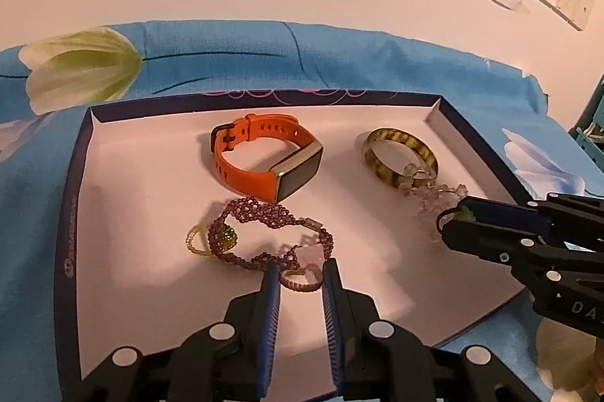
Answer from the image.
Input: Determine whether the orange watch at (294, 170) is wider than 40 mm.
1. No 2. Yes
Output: 2
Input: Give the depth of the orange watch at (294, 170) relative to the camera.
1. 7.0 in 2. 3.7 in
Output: 1
